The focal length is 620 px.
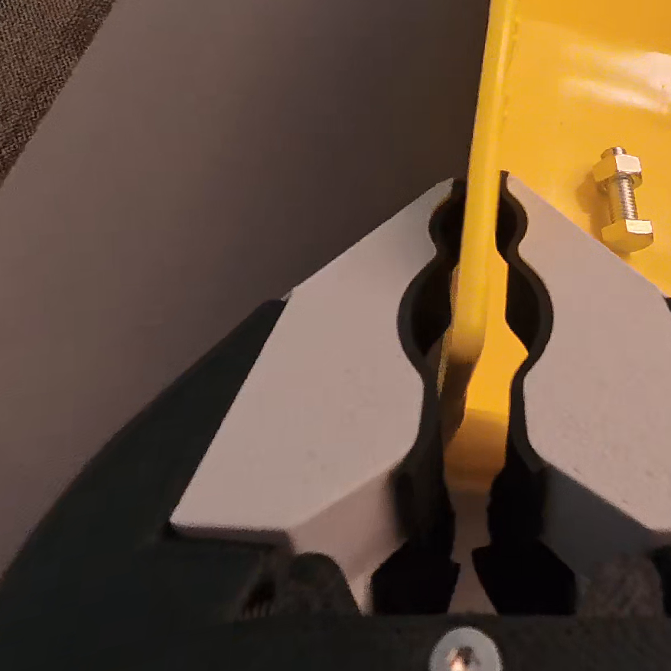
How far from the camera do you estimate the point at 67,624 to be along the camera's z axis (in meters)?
0.07

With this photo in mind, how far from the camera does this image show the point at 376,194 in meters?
0.21

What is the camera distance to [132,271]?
0.20m

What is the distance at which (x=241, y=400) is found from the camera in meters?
0.09

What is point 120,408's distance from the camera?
0.19 m

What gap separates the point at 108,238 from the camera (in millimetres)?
200

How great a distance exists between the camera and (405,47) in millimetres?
222

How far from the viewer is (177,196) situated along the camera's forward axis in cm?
20.4

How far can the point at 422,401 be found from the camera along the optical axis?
80mm
